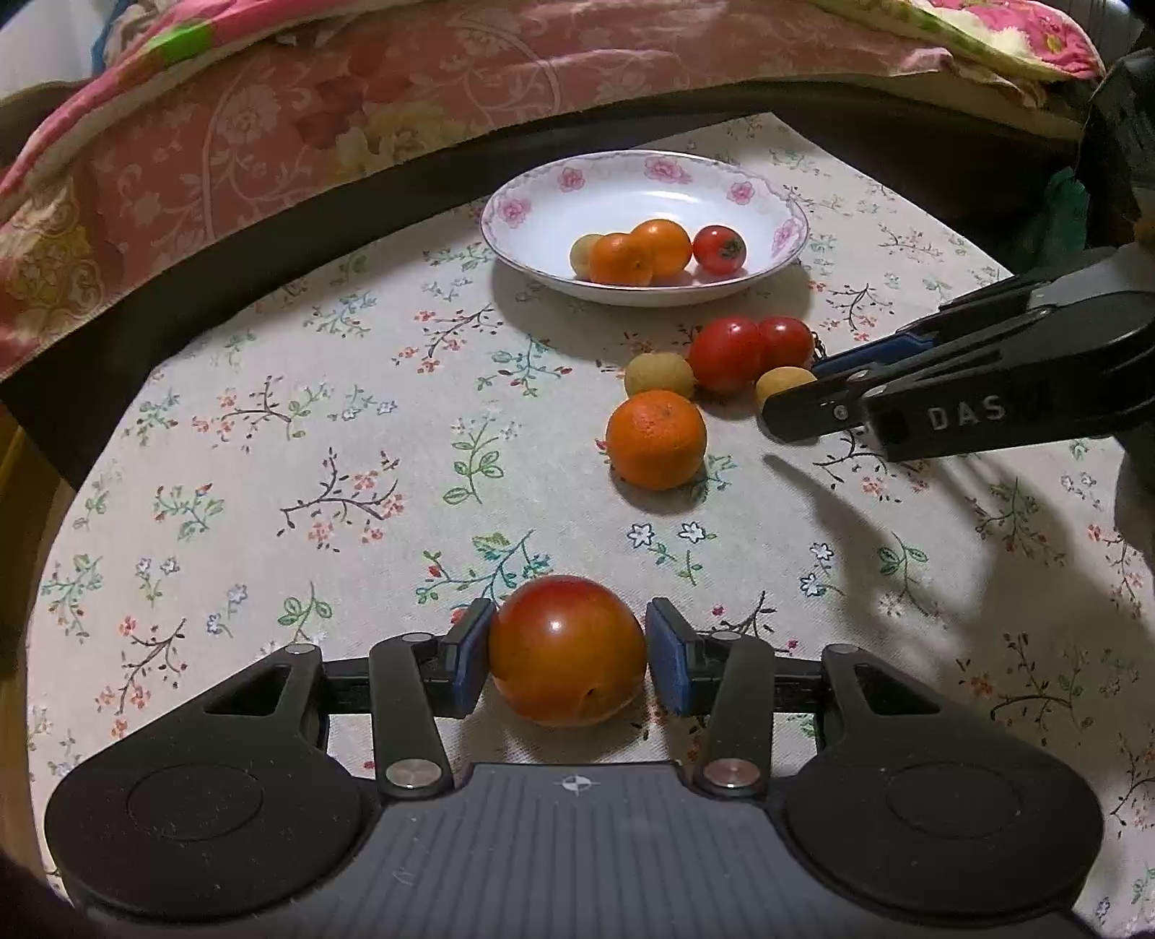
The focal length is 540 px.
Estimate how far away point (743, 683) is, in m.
0.084
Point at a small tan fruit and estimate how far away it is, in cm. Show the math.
Pixel: (651, 370)
Opposite edges: (624, 372), (693, 376)
Size in the image = sqrt((693 - 624)^2 + (376 - 372)^2) = 69 px
Real size: about 2.8 cm
Distance = focal length * real size / size in the image = 540 * 2.8 / 69 = 21.9 cm
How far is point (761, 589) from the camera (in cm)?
17.1
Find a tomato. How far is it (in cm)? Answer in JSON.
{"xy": [720, 249], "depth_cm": 24.6}
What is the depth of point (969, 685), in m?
0.138
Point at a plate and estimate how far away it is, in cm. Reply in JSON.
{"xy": [531, 223], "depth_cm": 30.0}
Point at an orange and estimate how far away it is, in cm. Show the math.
Pixel: (655, 435)
Opposite edges: (608, 423), (703, 455)
Size in the image = sqrt((703 - 608)^2 + (455 - 423)^2) = 100 px
Real size: about 3.5 cm
Distance = focal length * real size / size in the image = 540 * 3.5 / 100 = 18.9 cm
